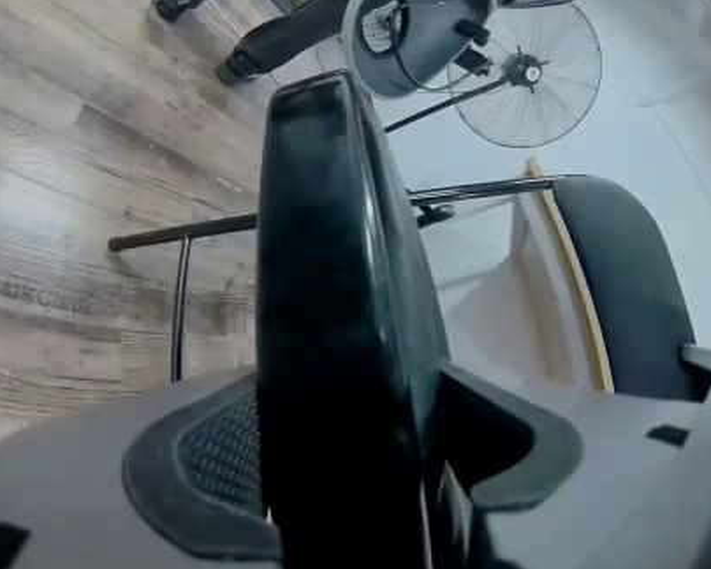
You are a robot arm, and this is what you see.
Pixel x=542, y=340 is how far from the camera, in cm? 126.1 centimetres
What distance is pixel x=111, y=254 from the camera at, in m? 0.377 metres
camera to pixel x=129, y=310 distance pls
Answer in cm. 39.4 centimetres
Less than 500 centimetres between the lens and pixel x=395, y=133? yep
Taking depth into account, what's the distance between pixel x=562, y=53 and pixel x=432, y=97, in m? 1.351 metres
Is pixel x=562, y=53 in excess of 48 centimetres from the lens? yep
